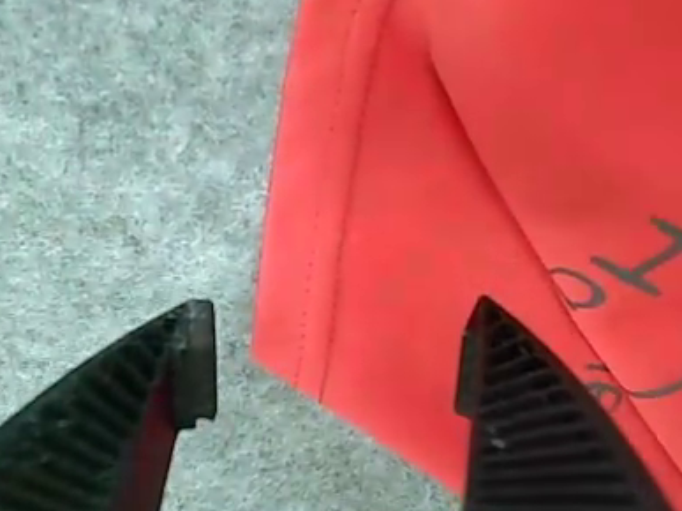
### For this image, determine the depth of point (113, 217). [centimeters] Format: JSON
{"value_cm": 16.8}

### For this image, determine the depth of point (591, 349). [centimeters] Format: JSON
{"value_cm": 18.1}

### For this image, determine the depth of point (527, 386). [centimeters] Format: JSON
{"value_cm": 10.9}

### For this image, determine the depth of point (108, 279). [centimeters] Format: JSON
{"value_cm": 17.6}

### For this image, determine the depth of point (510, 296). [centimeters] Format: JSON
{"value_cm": 17.4}

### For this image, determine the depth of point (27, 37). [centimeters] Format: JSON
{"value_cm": 14.8}

